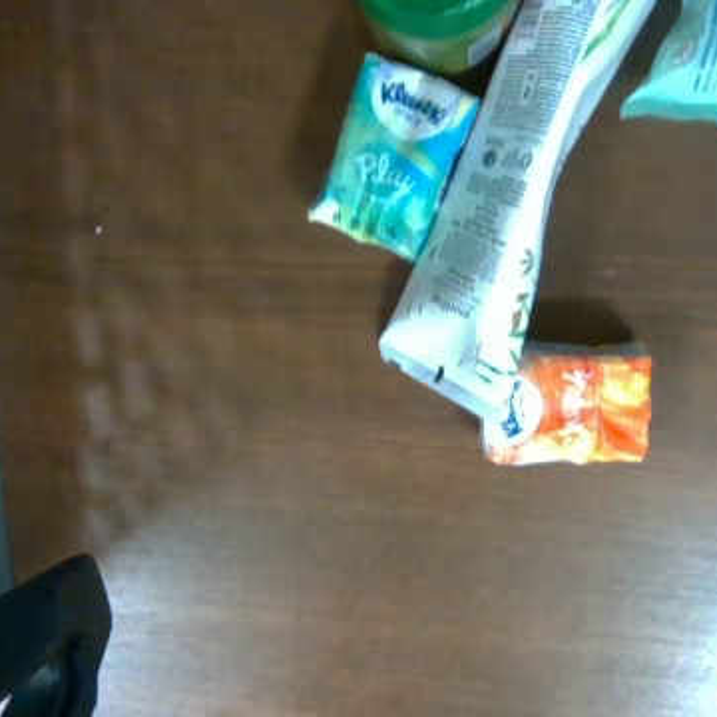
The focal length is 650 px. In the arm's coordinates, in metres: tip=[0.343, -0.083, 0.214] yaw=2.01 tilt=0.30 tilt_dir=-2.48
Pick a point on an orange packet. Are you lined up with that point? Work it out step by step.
Orange packet: pixel (576, 409)
Spot straight below the gripper: (458, 367)
Gap right in the image ≈ 0.053 m
Gap up in the image ≈ -0.019 m
Image right, in the arm's axes = (cos(yaw), sin(yaw)) = (cos(2.01), sin(2.01)) = (-0.425, 0.905)
Image up, in the arm's axes = (-sin(yaw), cos(yaw)) = (-0.905, -0.425)
Move = gap right × image right + gap up × image up = 0.053 × (-0.425, 0.905) + (-0.019) × (-0.905, -0.425) = (-0.005, 0.056) m
Target = tip + move = (0.343, -0.083) + (-0.005, 0.056) = (0.338, -0.027) m
Length of the move = √((-0.005)² + 0.056²) = 0.056 m
Lined up (within 0.02 m)? 0.056 ≥ 0.02, so no
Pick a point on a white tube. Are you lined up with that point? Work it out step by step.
White tube: pixel (453, 339)
Spot straight below the gripper: (458, 367)
Gap right in the image ≈ -0.002 m
Gap up in the image ≈ 0.012 m
Image right, in the arm's axes = (cos(yaw), sin(yaw)) = (cos(2.01), sin(2.01)) = (-0.425, 0.905)
Image up, in the arm's axes = (-sin(yaw), cos(yaw)) = (-0.905, -0.425)
Move = gap right × image right + gap up × image up = -0.002 × (-0.425, 0.905) + 0.012 × (-0.905, -0.425) = (-0.010, -0.007) m
Target = tip + move = (0.343, -0.083) + (-0.010, -0.007) = (0.333, -0.090) m
Length of the move = √((-0.010)² + (-0.007)²) = 0.012 m
Lined up (within 0.02 m)? 0.012 < 0.02, so yes
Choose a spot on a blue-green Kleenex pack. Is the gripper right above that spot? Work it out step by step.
Blue-green Kleenex pack: pixel (413, 112)
Spot straight below the gripper: (458, 367)
Gap right in the image ≈ -0.021 m
Gap up in the image ≈ 0.107 m
Image right, in the arm's axes = (cos(yaw), sin(yaw)) = (cos(2.01), sin(2.01)) = (-0.425, 0.905)
Image up, in the arm's axes = (-sin(yaw), cos(yaw)) = (-0.905, -0.425)
Move = gap right × image right + gap up × image up = -0.021 × (-0.425, 0.905) + 0.107 × (-0.905, -0.425) = (-0.088, -0.064) m
Target = tip + move = (0.343, -0.083) + (-0.088, -0.064) = (0.255, -0.147) m
Length of the move = √((-0.088)² + (-0.064)²) = 0.109 m
Lined up (within 0.02 m)? 0.109 ≥ 0.02, so no
